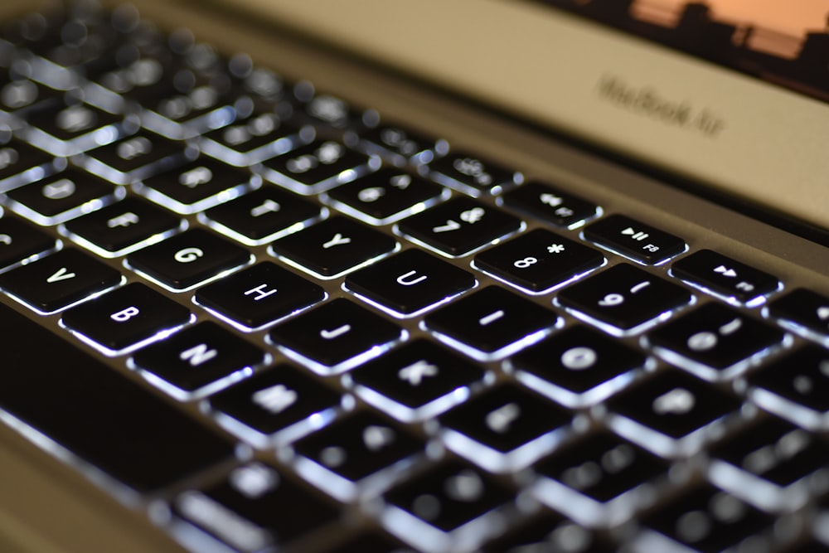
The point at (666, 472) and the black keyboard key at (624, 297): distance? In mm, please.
Around 35 millimetres
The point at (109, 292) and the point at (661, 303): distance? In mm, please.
Around 80 millimetres
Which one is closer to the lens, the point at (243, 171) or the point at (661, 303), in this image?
The point at (661, 303)
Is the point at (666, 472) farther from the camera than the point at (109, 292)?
No
